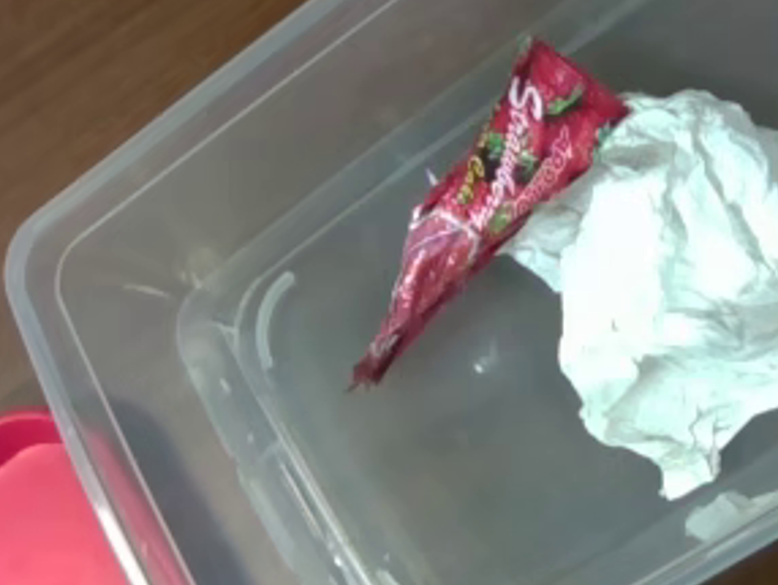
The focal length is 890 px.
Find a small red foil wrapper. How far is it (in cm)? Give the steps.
Location: (556, 110)
Edge pixels: (355, 385), (582, 72)
Size in pixels = √((582 − 355)² + (385 − 72)²) = 387 px
Real size ≈ 13.6 cm
Distance = focal length × real size ÷ size in pixels = 890 × 13.6 ÷ 387 = 31.3 cm
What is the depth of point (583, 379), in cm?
29.4
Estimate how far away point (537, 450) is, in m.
0.321
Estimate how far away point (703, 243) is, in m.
0.275
